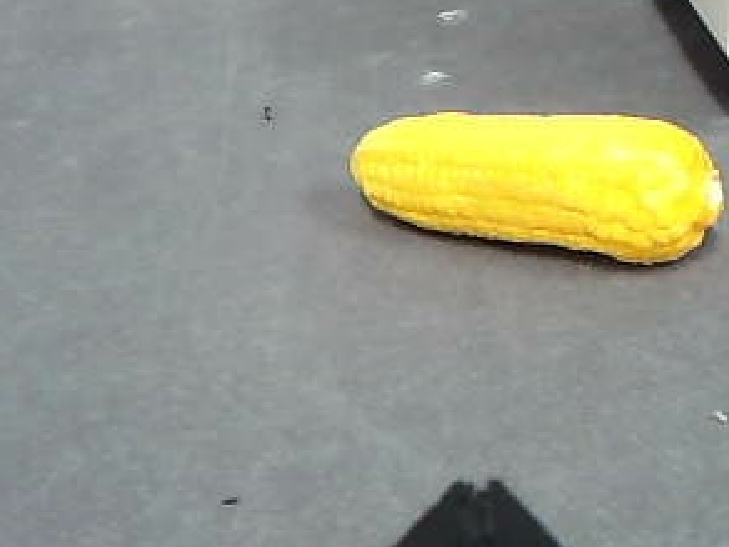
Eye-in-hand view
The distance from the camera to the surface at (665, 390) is 30.5 centimeters.
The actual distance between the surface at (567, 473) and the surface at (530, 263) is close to 9.9 centimeters.
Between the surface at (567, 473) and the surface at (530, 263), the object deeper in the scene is the surface at (530, 263).
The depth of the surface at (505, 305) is 35.3 centimeters.
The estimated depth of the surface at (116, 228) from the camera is 43.8 centimeters.
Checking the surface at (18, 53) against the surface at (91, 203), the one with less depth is the surface at (91, 203).
